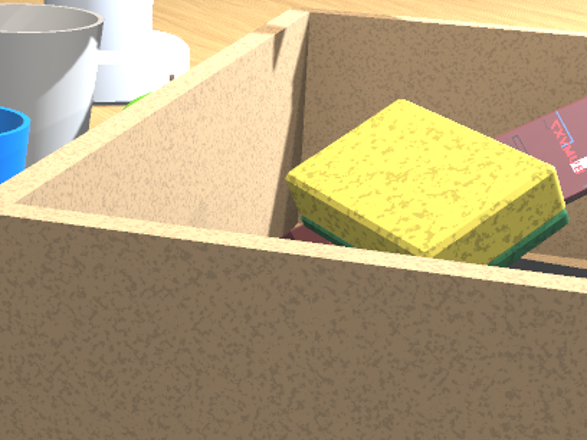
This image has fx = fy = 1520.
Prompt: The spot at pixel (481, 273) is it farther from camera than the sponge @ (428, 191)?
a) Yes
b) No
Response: b

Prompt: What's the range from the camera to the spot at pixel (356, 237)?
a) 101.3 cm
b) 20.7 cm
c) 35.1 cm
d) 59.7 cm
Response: d

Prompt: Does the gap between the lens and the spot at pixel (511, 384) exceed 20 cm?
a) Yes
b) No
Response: a

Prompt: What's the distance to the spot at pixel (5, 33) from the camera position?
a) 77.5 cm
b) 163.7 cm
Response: a

